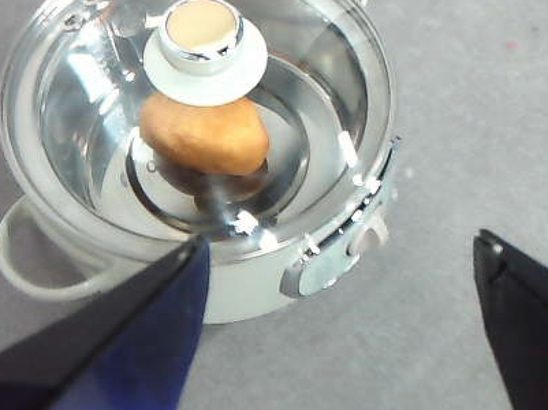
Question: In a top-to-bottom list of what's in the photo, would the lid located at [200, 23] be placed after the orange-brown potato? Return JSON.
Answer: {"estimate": "no"}

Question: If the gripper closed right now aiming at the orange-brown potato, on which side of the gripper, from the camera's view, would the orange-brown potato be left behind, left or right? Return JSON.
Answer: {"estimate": "left"}

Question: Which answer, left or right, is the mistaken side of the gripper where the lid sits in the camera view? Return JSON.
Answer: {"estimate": "right"}

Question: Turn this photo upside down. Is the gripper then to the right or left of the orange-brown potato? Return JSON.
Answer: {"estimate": "left"}

